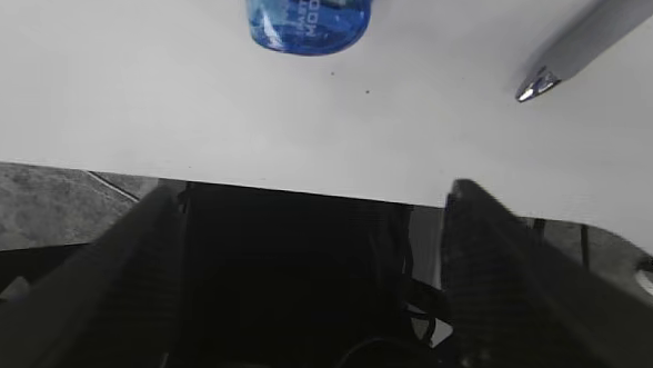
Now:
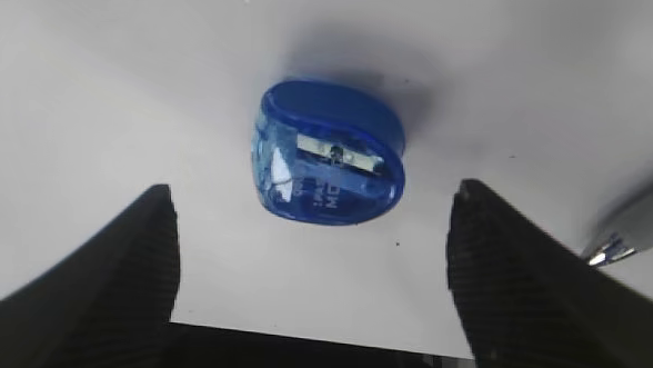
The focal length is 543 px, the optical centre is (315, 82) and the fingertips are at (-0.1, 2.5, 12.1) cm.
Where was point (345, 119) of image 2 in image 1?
out of view
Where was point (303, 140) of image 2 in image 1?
out of view
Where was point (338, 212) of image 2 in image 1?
[316, 43]
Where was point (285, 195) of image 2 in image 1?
[272, 26]
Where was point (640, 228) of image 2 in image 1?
[561, 60]
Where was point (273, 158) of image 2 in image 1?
out of view
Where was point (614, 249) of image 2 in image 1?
[540, 84]
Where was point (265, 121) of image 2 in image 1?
out of view
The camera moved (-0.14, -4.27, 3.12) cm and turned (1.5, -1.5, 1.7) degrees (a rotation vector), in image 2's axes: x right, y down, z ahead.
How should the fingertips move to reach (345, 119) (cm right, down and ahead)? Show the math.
In image 1: out of view, so can't triangulate
Depth ~ 13.1 cm
Right of the camera = (x - centre x) * depth / focal length = (345 - 315) * 13.1 / 543 = 0.7 cm
Down from the camera = (y - centre y) * depth / focal length = (119 - 82) * 13.1 / 543 = 0.9 cm
From the fingertips = (right, down, depth) - fingertips = (0.7, 0.9, 13.1) - (-0.1, 2.5, 12.1) = (0.8, -1.6, 1.0) cm
Between the fingers? no
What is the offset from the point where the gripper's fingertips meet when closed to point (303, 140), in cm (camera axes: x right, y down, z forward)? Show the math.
In image 1: out of view, so can't triangulate
Depth ~ 13.4 cm
Right of the camera = (x - centre x) * depth / focal length = (303 - 315) * 13.4 / 543 = -0.3 cm
Down from the camera = (y - centre y) * depth / focal length = (140 - 82) * 13.4 / 543 = 1.4 cm
From the fingertips = (right, down, depth) - fingertips = (-0.3, 1.4, 13.4) - (-0.1, 2.5, 12.1) = (-0.2, -1.1, 1.3) cm
Between the fingers? no
